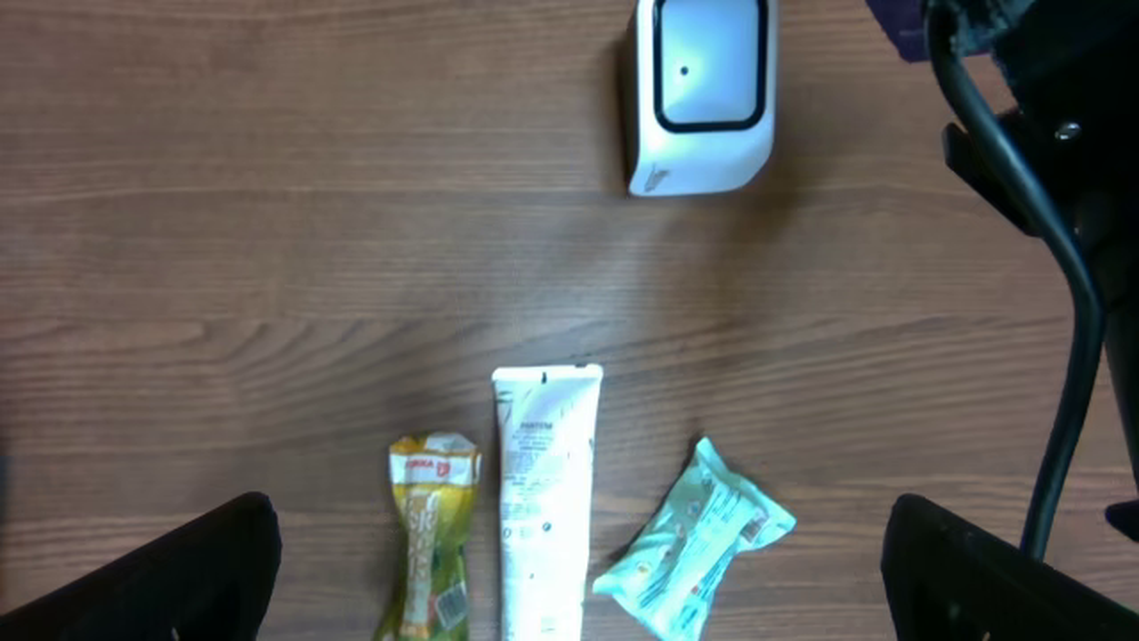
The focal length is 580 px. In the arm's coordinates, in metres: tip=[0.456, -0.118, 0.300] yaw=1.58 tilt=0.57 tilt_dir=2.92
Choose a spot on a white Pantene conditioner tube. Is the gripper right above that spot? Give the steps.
White Pantene conditioner tube: pixel (547, 397)
Spot straight below the gripper: (506, 414)
Gap right in the image: about 0.026 m
Gap up in the image: about 0.011 m
Image right, in the arm's axes = (cos(yaw), sin(yaw)) = (cos(1.58), sin(1.58)) = (-0.009, 1.000)
Image up, in the arm's axes = (-sin(yaw), cos(yaw)) = (-1.000, -0.009)
Move = gap right * image right + gap up * image up = 0.026 * (-0.009, 1.000) + 0.011 * (-1.000, -0.009) = (-0.011, 0.026) m
Goal = tip + move = (0.456, -0.118) + (-0.011, 0.026) = (0.445, -0.092) m
Length of the move = sqrt((-0.011)^2 + 0.026^2) = 0.028 m
Lined up (within 0.02 m)? 0.028 >= 0.02, so no
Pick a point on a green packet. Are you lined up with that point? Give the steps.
Green packet: pixel (718, 519)
Spot straight below the gripper: (506, 414)
Gap right in the image: about 0.138 m
Gap up in the image: about -0.067 m
Image right, in the arm's axes = (cos(yaw), sin(yaw)) = (cos(1.58), sin(1.58)) = (-0.009, 1.000)
Image up, in the arm's axes = (-sin(yaw), cos(yaw)) = (-1.000, -0.009)
Move = gap right * image right + gap up * image up = 0.138 * (-0.009, 1.000) + (-0.067) * (-1.000, -0.009) = (0.066, 0.139) m
Goal = tip + move = (0.456, -0.118) + (0.066, 0.139) = (0.522, 0.021) m
Length of the move = sqrt(0.066^2 + 0.139^2) = 0.154 m
Lined up (within 0.02 m)? 0.154 >= 0.02, so no
